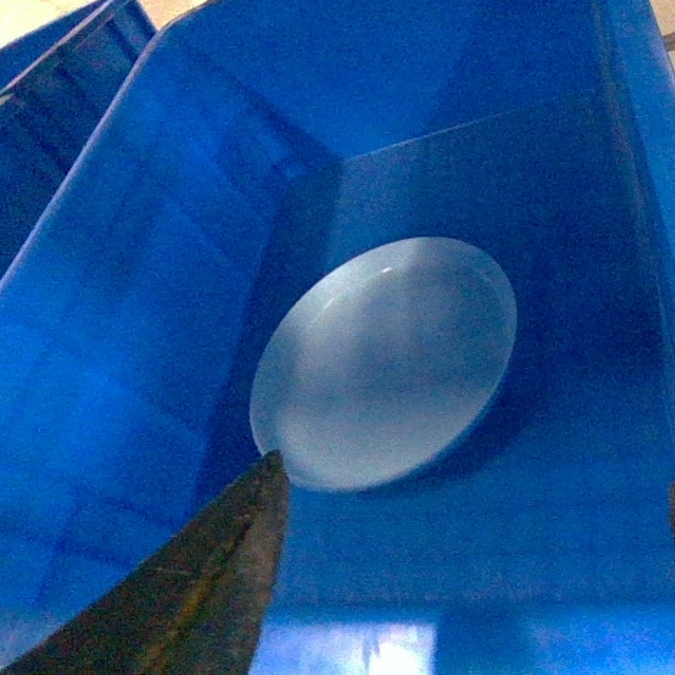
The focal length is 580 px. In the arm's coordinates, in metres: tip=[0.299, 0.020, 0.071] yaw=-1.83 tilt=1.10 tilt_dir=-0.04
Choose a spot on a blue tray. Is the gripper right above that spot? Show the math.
Blue tray: pixel (573, 359)
Spot straight below the gripper: (616, 603)
Offset right in the picture: about -0.006 m
Offset up in the picture: about 0.132 m
Picture right, in the arm's axes = (cos(yaw), sin(yaw)) = (cos(-1.83), sin(-1.83)) = (-0.256, -0.967)
Picture up, in the arm's axes = (-sin(yaw), cos(yaw)) = (0.967, -0.256)
Move = offset right * picture right + offset up * picture up = -0.006 * (-0.256, -0.967) + 0.132 * (0.967, -0.256) = (0.129, -0.028) m
Goal = tip + move = (0.299, 0.020) + (0.129, -0.028) = (0.428, -0.008) m
Length of the move = sqrt(0.129^2 + (-0.028)^2) = 0.132 m
Lined up (within 0.02 m)? 0.132 >= 0.02, so no
